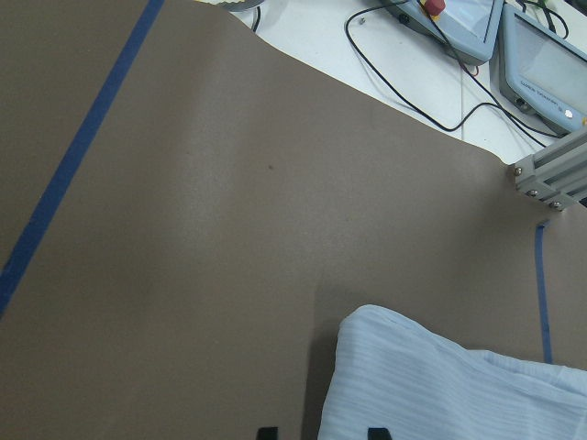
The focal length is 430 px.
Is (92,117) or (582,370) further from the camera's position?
(582,370)

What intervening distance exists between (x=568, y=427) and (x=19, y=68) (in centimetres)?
48.1

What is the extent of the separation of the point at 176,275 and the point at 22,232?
0.09 metres

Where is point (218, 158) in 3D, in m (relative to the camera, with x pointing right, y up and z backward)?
(-0.053, 0.046, -0.302)

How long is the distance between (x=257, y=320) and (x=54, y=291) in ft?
0.38

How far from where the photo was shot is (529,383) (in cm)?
34.5

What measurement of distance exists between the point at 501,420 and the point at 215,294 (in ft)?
0.77

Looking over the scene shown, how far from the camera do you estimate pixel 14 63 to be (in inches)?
10.47

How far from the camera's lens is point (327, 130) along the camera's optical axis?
0.36m

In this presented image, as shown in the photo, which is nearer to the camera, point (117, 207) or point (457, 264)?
point (117, 207)

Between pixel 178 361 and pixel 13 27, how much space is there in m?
0.24

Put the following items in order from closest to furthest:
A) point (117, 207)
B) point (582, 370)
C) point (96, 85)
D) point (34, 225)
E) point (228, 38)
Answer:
point (34, 225) < point (117, 207) < point (96, 85) < point (228, 38) < point (582, 370)

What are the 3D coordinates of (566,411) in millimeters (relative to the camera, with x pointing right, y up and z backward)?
(225, -156, -350)

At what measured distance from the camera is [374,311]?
301 millimetres

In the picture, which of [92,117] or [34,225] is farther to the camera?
[92,117]

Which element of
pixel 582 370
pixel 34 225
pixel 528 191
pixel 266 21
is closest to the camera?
pixel 34 225

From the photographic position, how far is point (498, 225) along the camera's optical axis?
0.40 metres

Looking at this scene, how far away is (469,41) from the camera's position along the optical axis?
2.124ft

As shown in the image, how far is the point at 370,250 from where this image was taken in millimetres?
329

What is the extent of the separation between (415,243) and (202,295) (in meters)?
0.18

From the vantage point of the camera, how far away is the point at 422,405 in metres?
0.30

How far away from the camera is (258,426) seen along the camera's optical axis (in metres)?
0.25

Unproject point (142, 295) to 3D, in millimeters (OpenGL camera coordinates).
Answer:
(-87, -42, -246)
